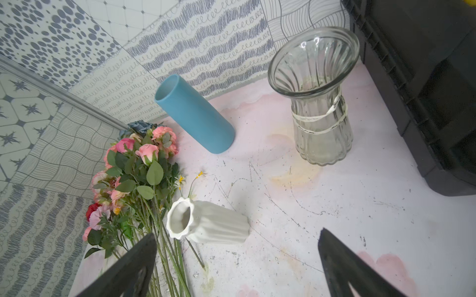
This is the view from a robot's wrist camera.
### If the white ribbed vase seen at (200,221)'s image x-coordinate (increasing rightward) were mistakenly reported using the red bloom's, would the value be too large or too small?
too small

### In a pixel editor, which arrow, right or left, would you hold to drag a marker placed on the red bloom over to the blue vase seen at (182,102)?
right

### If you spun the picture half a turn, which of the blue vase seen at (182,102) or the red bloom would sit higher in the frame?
the red bloom

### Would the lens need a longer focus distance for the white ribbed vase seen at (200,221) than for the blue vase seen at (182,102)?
no

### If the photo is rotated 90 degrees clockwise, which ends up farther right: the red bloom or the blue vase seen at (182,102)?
the blue vase

